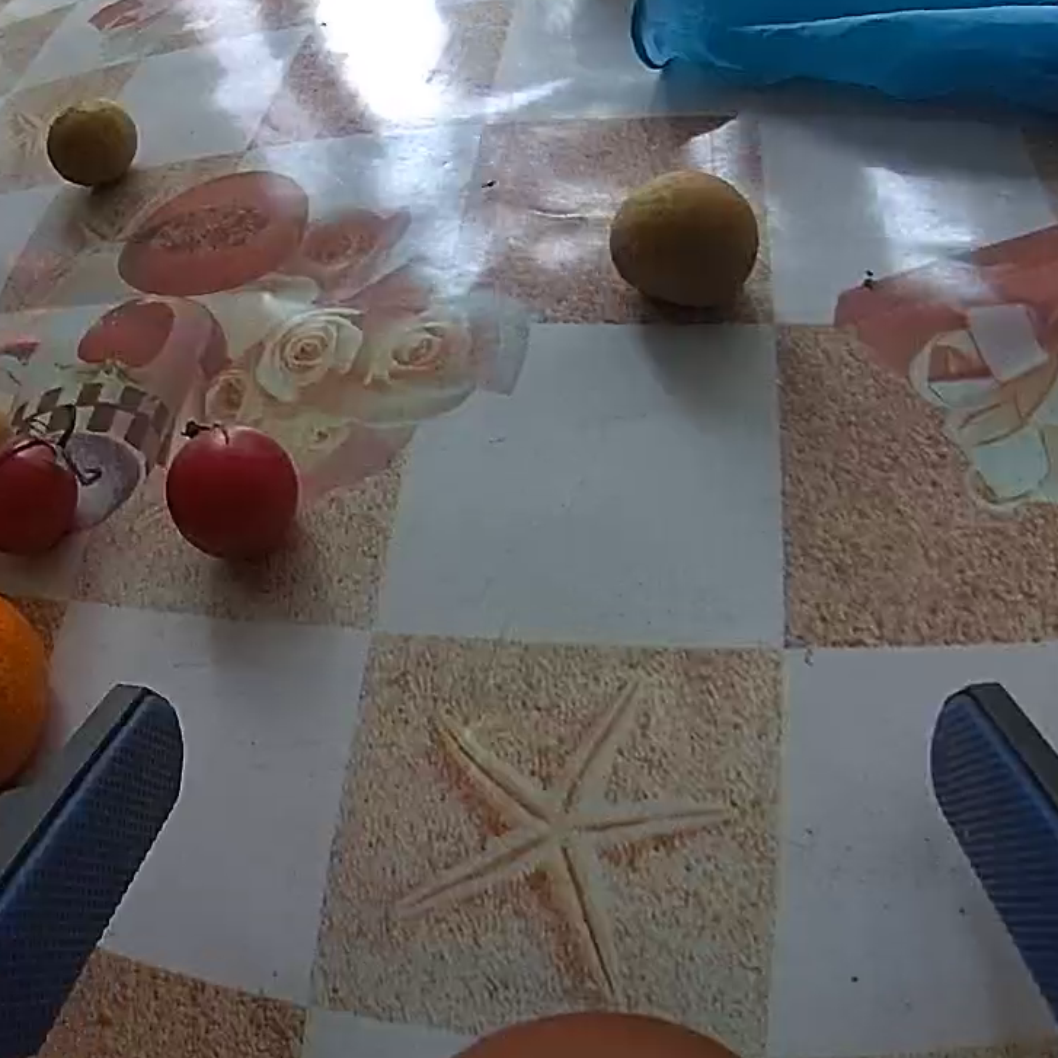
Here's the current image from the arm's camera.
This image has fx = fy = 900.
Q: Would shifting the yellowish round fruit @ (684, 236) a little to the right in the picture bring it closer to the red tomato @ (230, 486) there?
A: No.
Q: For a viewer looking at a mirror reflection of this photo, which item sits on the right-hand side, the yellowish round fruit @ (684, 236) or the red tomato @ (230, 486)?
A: The red tomato.
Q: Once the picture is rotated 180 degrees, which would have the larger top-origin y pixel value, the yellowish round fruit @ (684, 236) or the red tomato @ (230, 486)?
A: The yellowish round fruit.
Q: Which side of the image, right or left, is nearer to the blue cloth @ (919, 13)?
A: Right.
